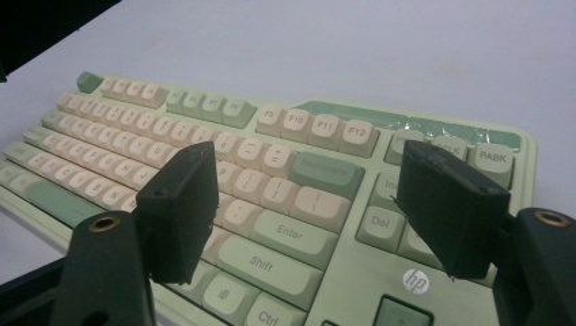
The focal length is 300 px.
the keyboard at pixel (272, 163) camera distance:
16.7 cm.
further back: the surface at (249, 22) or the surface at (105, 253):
The surface at (249, 22).
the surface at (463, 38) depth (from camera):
25.4 cm.
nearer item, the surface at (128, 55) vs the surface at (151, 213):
The surface at (151, 213).
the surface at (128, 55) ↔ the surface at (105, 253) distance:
39.5 cm.
